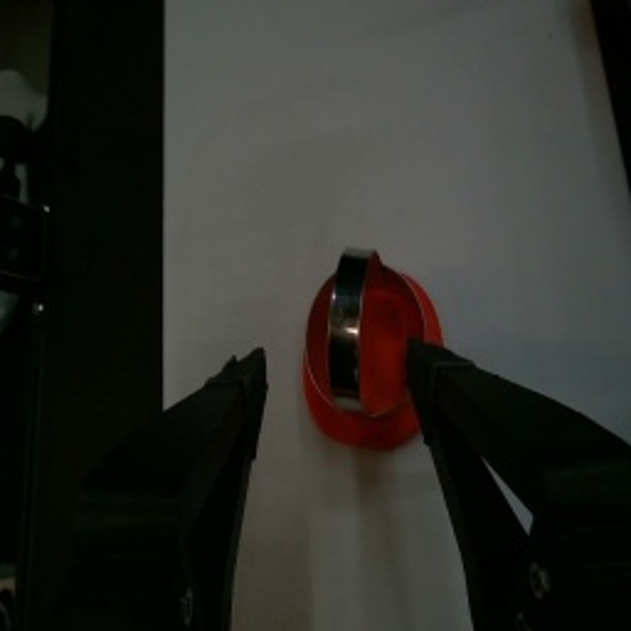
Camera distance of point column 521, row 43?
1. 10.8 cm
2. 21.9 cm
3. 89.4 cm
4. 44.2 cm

2

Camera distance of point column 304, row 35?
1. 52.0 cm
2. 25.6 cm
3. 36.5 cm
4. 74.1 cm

2

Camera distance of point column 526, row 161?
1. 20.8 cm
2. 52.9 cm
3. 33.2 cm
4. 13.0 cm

1

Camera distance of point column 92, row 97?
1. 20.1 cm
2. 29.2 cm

2

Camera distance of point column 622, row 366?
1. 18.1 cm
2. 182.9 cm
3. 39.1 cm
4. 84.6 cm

1

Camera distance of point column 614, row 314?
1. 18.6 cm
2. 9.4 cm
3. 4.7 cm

1

